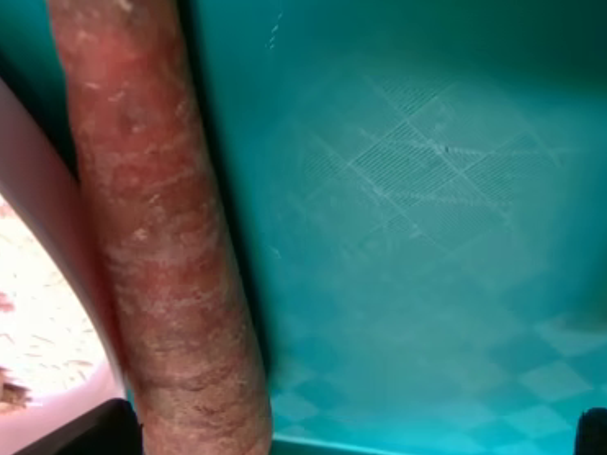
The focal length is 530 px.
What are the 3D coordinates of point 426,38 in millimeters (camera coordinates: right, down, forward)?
(16, -25, 70)

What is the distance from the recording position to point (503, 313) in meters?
0.10

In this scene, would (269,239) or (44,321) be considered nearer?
(269,239)

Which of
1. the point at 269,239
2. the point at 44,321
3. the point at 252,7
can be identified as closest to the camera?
the point at 252,7

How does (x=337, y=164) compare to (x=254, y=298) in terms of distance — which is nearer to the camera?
(x=337, y=164)

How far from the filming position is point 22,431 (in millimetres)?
162

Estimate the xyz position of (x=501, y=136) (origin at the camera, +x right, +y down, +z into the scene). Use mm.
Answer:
(29, -13, 76)

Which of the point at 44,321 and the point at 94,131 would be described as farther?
the point at 44,321

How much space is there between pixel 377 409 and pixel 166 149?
8.9 centimetres

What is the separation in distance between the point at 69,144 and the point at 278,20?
4.7 centimetres

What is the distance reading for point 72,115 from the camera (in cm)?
7.9

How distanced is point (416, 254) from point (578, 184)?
3.0cm

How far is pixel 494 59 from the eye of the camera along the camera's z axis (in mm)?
70

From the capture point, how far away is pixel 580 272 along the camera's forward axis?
0.290 ft

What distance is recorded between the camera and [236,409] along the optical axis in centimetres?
10.8

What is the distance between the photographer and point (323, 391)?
0.437 ft

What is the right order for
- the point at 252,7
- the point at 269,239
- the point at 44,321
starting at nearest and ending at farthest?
the point at 252,7 → the point at 269,239 → the point at 44,321

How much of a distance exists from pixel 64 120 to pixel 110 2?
1.33 inches

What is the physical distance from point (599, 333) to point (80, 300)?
0.10m

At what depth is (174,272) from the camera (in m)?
0.09

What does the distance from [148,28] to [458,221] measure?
0.06 m

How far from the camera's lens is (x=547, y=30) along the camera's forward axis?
0.07 m

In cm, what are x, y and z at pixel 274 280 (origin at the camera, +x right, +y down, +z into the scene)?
(-0.6, 1.1, 10.9)
